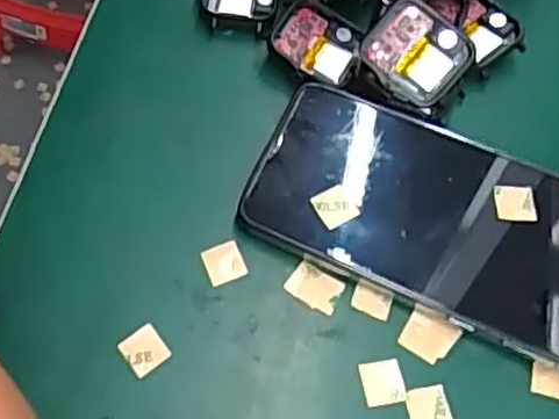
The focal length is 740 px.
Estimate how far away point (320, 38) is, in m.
0.343
